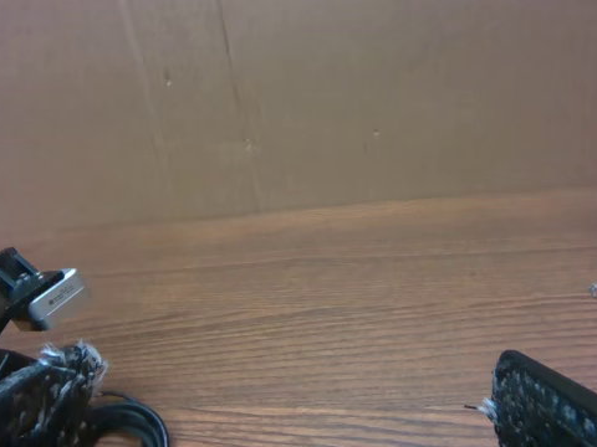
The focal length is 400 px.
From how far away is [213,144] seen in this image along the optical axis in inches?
24.51

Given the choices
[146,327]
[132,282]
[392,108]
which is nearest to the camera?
[146,327]

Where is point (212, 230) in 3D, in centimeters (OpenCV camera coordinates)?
(-13.3, 1.0, 62.4)

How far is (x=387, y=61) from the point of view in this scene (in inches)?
21.41

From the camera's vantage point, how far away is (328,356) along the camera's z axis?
13.74 inches

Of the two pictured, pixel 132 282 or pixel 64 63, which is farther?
pixel 64 63

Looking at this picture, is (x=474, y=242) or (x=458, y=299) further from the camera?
(x=474, y=242)

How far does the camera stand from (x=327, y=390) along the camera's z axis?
1.042 ft

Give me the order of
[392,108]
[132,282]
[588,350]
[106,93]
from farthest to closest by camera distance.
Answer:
[106,93]
[392,108]
[132,282]
[588,350]

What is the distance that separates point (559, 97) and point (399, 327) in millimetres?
406

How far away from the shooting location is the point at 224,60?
568 mm

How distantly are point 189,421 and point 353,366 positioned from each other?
0.448 ft

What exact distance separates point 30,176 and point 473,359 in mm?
725

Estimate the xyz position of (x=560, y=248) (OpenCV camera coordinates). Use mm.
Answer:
(288, 28, 441)

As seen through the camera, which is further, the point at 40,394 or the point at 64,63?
the point at 64,63

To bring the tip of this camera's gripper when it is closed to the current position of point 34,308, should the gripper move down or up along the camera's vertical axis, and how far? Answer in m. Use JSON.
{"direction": "down", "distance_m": 0.022}

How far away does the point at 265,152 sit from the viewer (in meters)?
0.617

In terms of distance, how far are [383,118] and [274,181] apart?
191 millimetres

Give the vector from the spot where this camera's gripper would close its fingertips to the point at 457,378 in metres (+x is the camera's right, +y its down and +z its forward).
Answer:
(0.122, 0.085, 0.214)

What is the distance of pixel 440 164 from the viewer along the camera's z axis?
1.949 ft

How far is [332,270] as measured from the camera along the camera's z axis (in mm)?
473

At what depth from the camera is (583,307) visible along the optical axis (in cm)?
35.5

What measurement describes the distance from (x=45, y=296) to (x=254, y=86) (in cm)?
40.9

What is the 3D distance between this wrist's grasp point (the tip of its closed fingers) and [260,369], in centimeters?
27.2

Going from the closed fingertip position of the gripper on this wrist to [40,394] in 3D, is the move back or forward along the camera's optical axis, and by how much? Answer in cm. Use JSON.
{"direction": "back", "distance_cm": 2.1}

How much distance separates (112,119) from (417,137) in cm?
46.5

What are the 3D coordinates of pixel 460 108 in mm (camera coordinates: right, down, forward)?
(226, -160, 558)
